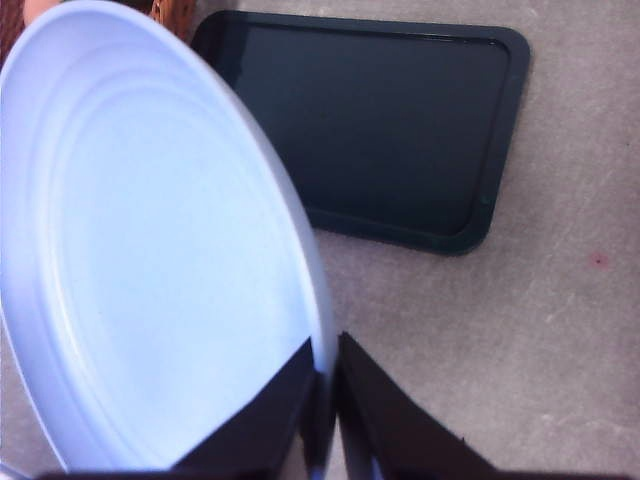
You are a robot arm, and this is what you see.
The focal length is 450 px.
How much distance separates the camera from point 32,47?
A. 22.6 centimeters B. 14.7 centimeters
B
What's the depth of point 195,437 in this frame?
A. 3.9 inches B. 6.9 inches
B
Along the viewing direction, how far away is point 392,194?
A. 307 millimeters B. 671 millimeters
A
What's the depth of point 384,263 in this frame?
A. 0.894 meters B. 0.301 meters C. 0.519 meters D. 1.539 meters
B
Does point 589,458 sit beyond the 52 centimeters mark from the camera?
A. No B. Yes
A
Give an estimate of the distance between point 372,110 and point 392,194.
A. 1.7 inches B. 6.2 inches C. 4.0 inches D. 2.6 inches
D
